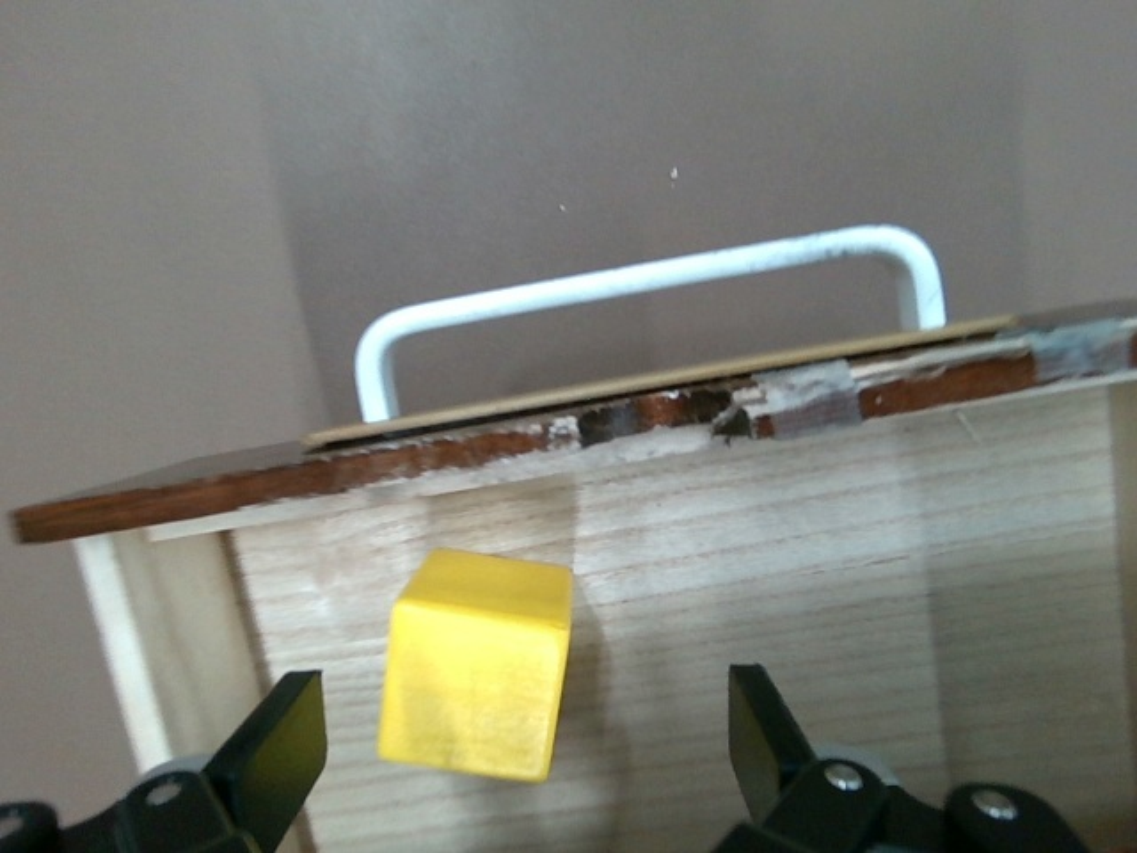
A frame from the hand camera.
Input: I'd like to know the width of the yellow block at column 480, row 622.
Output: It's about 48 mm across.
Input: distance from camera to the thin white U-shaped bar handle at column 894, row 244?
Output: Around 184 mm.
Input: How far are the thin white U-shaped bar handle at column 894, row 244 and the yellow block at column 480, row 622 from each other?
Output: Close to 151 mm.
